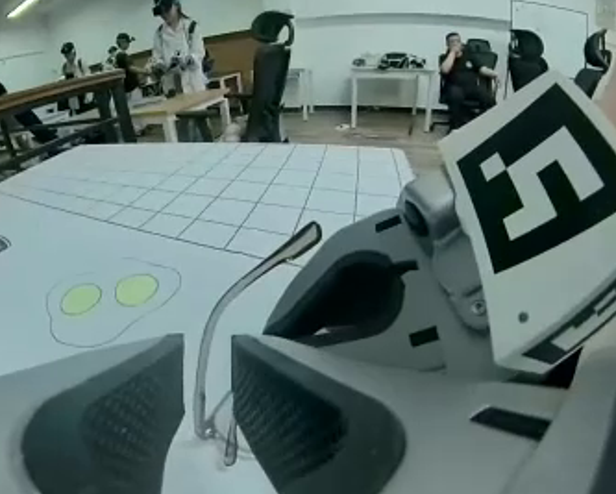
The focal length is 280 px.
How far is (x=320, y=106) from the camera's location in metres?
3.978

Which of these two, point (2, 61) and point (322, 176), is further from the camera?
point (2, 61)

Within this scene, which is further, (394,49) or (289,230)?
(394,49)

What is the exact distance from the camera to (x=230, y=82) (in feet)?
12.718

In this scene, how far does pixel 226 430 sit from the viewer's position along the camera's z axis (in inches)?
6.48

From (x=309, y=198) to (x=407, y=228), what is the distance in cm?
27.6

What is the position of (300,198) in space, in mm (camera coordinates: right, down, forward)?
(-9, -70, 415)

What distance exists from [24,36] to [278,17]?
245.97 inches

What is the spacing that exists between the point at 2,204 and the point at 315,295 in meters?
0.657

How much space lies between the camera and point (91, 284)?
0.787ft

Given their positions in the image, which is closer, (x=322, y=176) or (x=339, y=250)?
(x=339, y=250)

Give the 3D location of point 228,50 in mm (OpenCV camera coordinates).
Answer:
(-1071, -3100, 3647)

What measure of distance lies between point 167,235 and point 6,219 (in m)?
0.358

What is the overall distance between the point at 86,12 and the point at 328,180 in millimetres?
6439

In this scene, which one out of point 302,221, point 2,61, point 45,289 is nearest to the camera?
point 45,289

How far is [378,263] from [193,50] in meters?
2.269

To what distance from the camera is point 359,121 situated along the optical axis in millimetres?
3550

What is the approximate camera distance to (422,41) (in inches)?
127.82

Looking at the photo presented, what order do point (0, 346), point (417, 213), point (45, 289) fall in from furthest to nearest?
point (45, 289), point (0, 346), point (417, 213)

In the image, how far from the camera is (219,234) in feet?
1.095

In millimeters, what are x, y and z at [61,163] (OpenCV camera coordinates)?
(-671, -219, 550)

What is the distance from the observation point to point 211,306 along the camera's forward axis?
244 millimetres

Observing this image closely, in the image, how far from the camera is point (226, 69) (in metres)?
3.821
